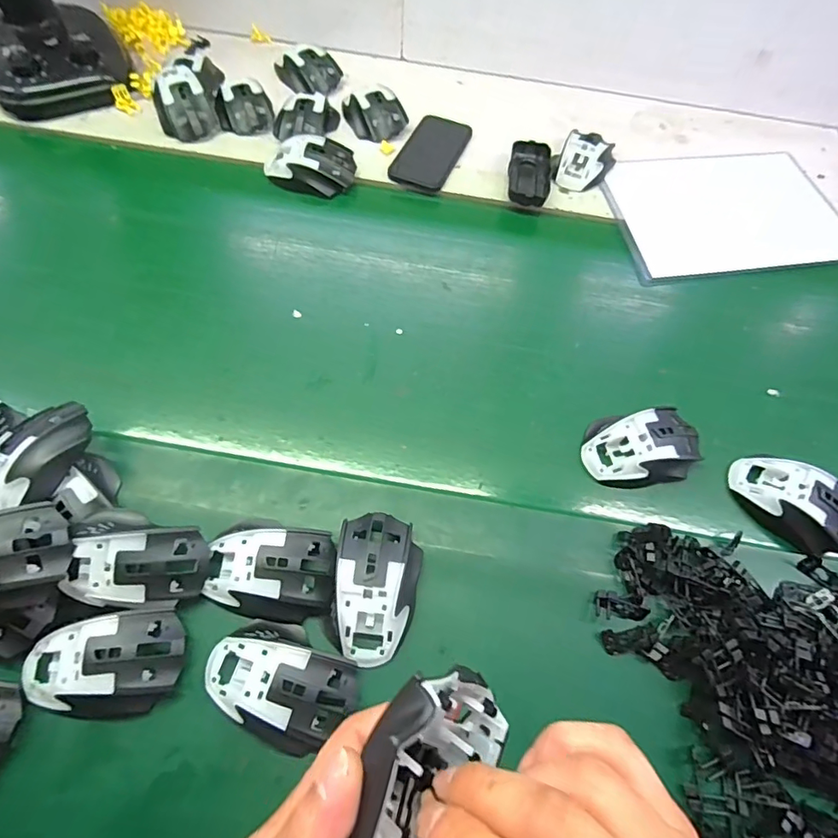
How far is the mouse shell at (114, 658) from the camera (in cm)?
37.5
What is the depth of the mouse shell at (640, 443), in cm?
48.8
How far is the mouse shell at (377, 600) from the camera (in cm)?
41.3
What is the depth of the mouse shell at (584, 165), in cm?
67.0
